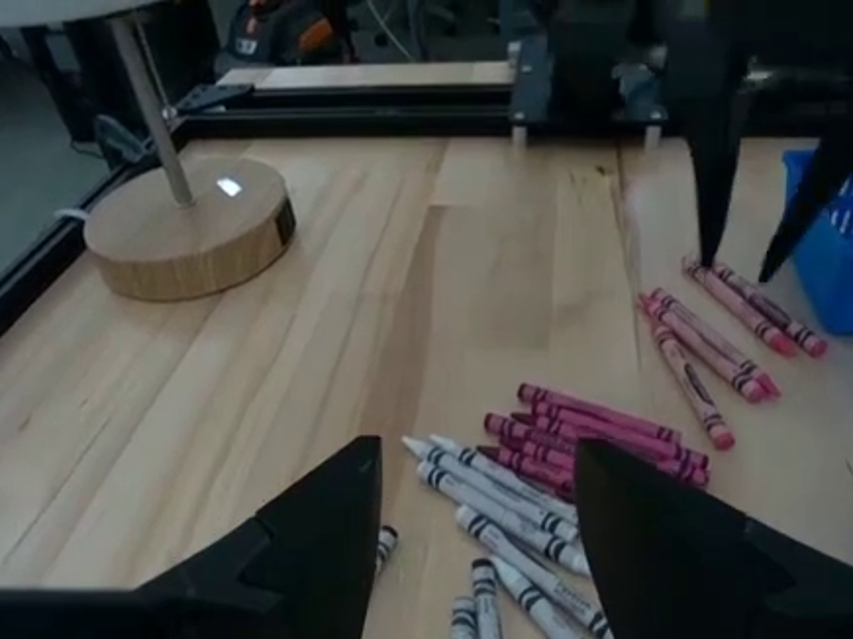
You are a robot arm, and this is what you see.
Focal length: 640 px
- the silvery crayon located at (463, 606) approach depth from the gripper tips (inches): 3.8
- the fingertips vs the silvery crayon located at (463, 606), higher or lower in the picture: higher
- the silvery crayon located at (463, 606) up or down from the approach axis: down
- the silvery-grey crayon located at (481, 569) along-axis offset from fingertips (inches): 4.4
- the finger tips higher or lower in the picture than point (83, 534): higher
